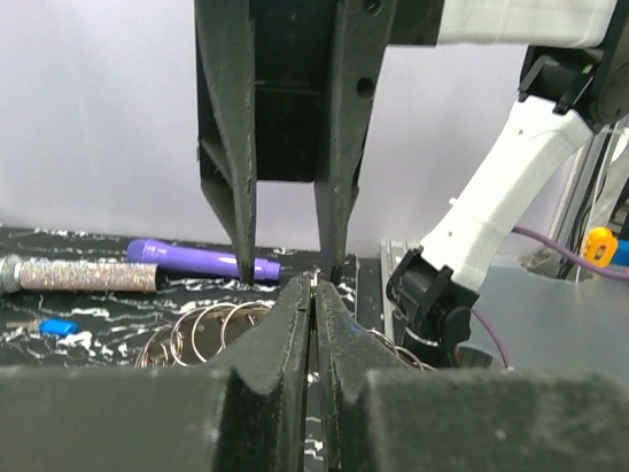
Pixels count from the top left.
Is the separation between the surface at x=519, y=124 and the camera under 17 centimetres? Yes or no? No.
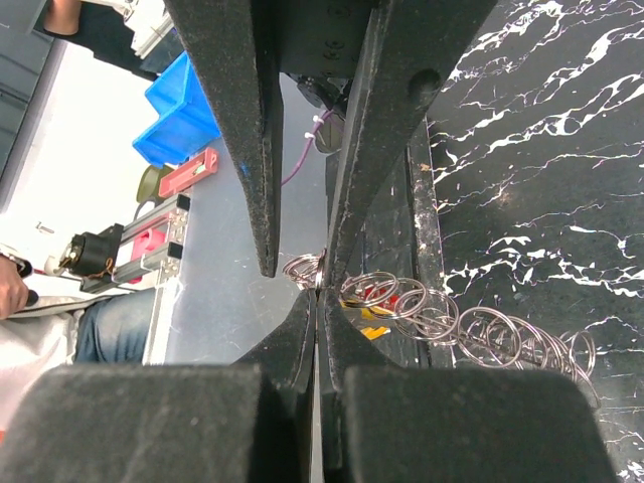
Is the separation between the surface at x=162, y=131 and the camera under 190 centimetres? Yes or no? Yes.
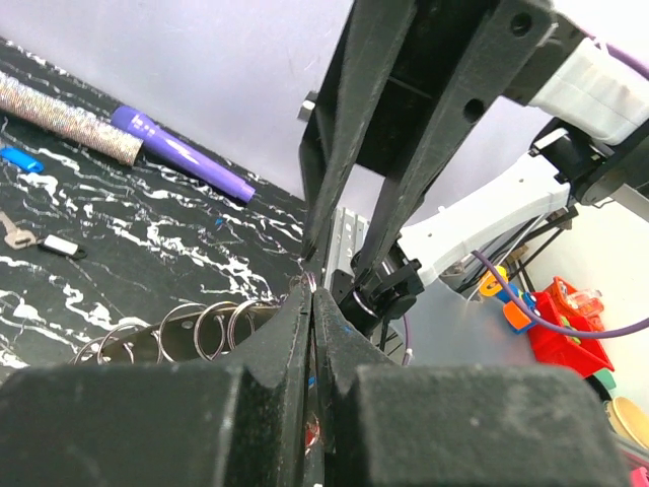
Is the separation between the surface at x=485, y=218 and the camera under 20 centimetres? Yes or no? No.
